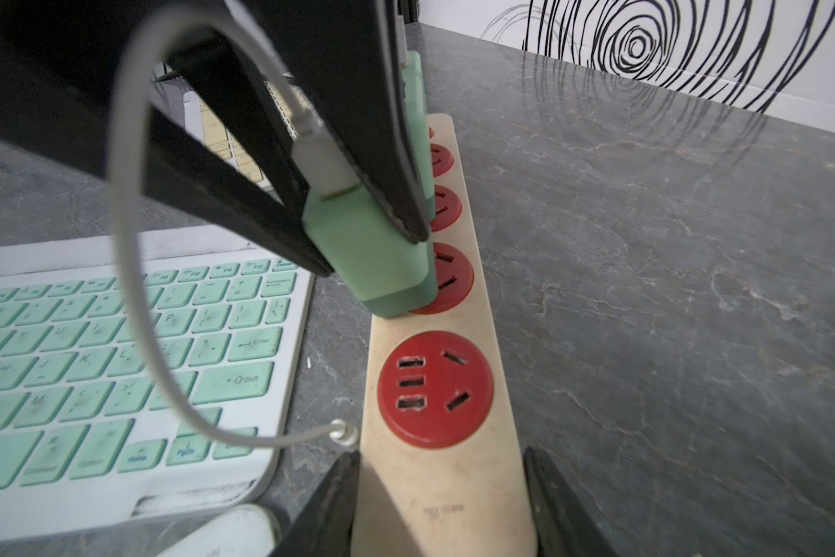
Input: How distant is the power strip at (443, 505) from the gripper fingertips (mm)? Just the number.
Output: 15
